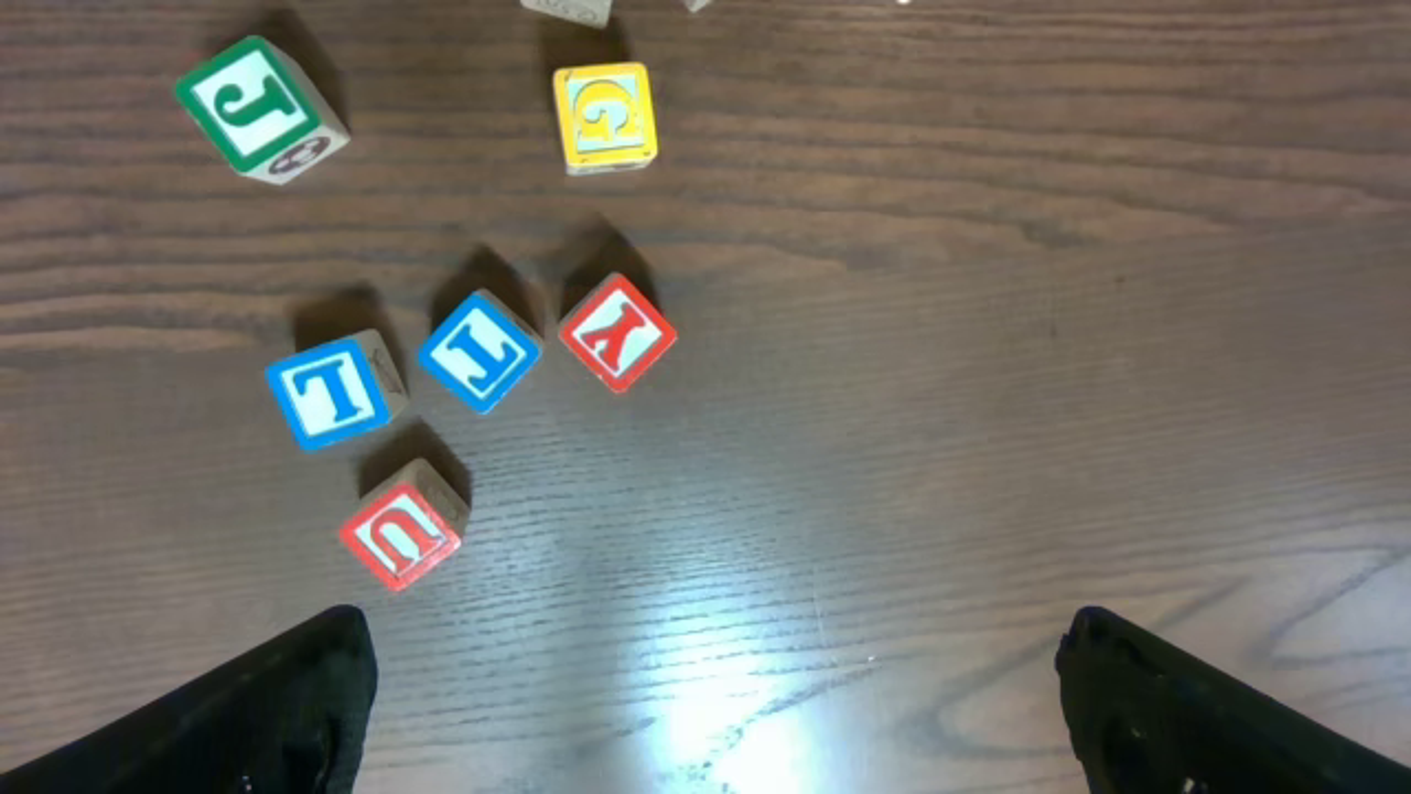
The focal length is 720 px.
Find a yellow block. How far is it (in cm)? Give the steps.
Pixel: (600, 91)
Edge pixels: (600, 65), (611, 168)
Apparent size = √((611 - 600)² + (168 - 65)²) = 104 px
Physical size ≈ 3.2 cm
Depth = focal length × physical size / apparent size = 720 × 3.2 / 104 = 22.2 cm
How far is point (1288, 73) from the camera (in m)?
0.31
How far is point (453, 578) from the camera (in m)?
0.28
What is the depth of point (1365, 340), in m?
0.35
